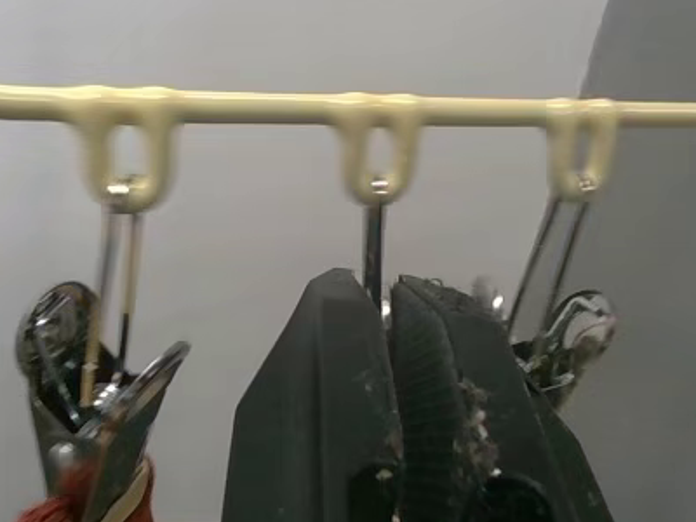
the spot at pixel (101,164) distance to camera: 14.2 cm
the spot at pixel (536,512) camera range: 6.3 cm
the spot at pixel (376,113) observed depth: 13.8 cm
